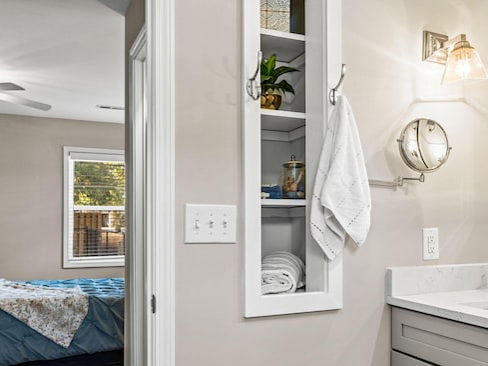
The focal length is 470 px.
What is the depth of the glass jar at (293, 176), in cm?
181.7
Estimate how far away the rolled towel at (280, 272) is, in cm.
173.5
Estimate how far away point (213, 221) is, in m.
1.537
